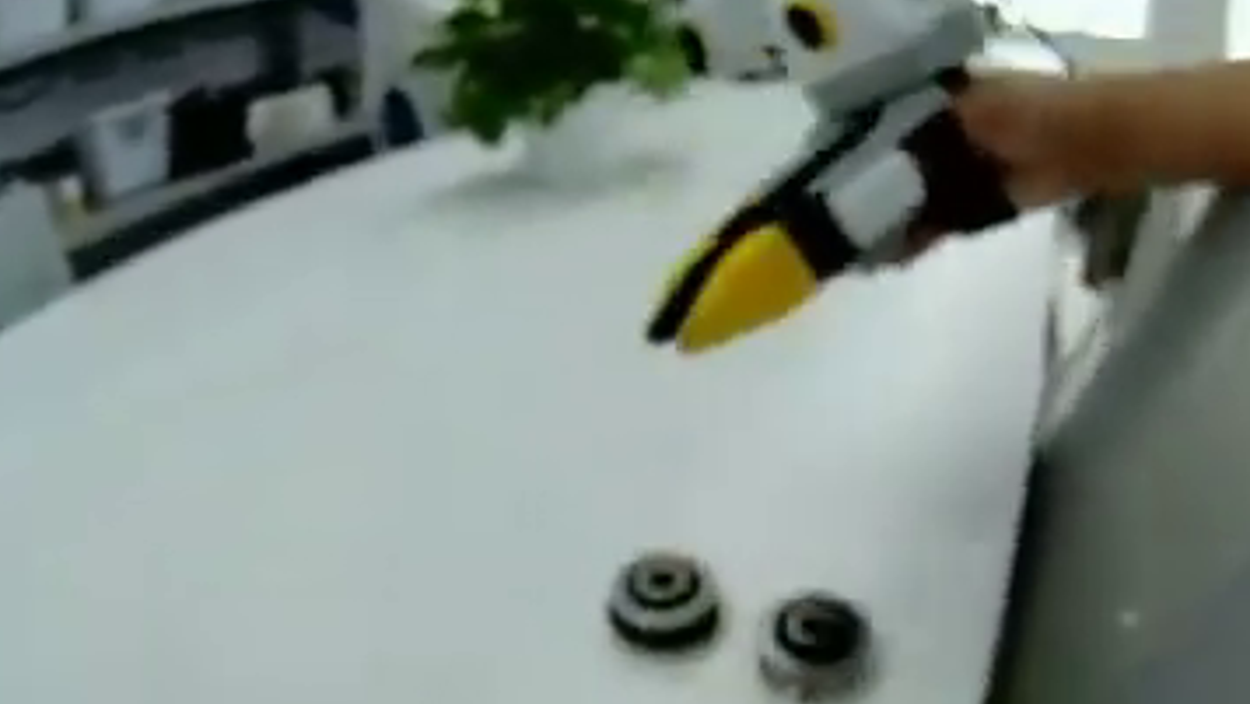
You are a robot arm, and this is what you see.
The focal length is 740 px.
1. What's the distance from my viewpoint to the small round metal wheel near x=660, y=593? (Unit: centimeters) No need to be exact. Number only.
27
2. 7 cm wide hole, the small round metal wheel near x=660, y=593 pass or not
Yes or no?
Yes.
